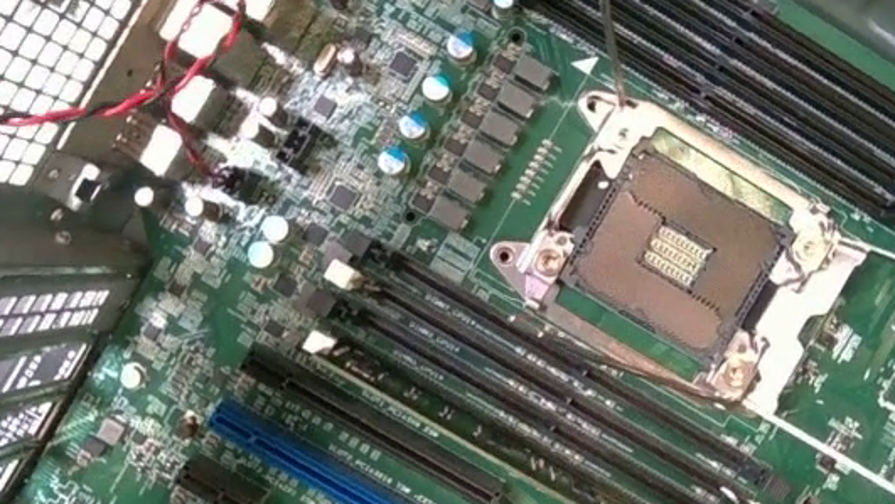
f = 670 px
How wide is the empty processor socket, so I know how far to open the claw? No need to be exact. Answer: 57 mm.
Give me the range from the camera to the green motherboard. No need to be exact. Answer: 212 mm.
